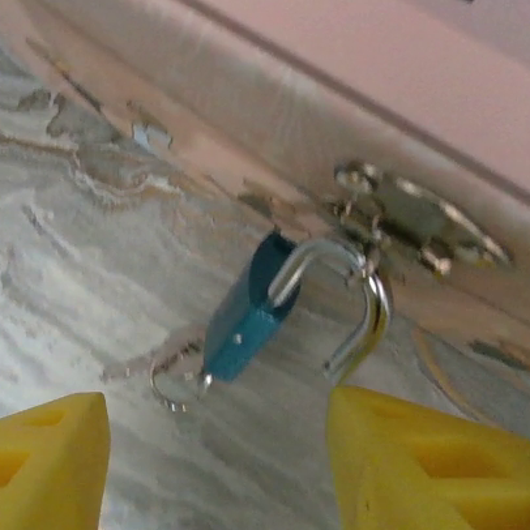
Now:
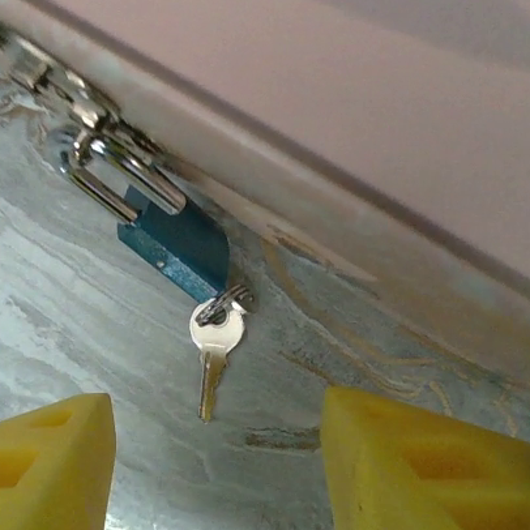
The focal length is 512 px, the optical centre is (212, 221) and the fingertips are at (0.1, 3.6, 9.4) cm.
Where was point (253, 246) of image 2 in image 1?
[406, 341]
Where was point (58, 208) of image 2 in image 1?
[197, 296]
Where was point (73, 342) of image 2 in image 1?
[218, 439]
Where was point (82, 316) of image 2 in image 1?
[228, 411]
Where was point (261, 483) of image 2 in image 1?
out of view
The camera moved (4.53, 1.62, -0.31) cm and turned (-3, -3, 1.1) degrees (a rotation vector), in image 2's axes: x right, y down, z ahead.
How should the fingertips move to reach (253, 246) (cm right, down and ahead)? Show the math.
Same point in image 1: (406, 341)
Lens distortion: small
Without the rotation = (406, 341) rotated by (3, 3, -1.1) degrees = (437, 311)
Shift in x = 437 - 253 = 184 px
Pixels from centre = 437 - 212 = 225 px
Depth = (focal length × move right - pixels from centre × move ahead) / shift = (512 × 4.53 - 225 × (-0.31)) / 184 = (2319.36 - (-69.75)) / 184 = 2389.11 / 184 = 13.0 cm
Right of the camera = (x - centre x) × depth / focal length = (253 - 212) × 13.0 / 512 = 1.0 cm
Down from the camera = (y - centre y) × depth / focal length = (246 - 221) × 13.0 / 512 = 0.6 cm
From the fingertips = (right, down, depth) - fingertips = (1.0, 0.6, 13.0) - (0.1, 3.6, 9.4) = (0.9, -3.0, 3.6) cm
Between the fingers? no
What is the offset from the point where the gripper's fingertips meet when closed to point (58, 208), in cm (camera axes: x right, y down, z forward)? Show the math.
Same point in image 1: (197, 296)
Lens distortion: small
Without the rotation = (197, 296) rotated by (3, 3, -1.1) degrees = (225, 269)
Shift in x = 225 - 58 = 167 px
Pixels from centre = 225 - 212 = 13 px
Depth = (focal length × move right - pixels from centre × move ahead) / shift = (512 × 4.53 - 13 × (-0.31)) / 167 = (2319.36 - (-4.03)) / 167 = 2323.39 / 167 = 13.9 cm
Right of the camera = (x - centre x) × depth / focal length = (58 - 212) × 13.9 / 512 = -4.2 cm
Down from the camera = (y - centre y) × depth / focal length = (208 - 221) × 13.9 / 512 = -0.4 cm
From the fingertips = (right, down, depth) - fingertips = (-4.2, -0.4, 13.9) - (0.1, 3.6, 9.4) = (-4.3, -4.0, 4.5) cm
Between the fingers? no
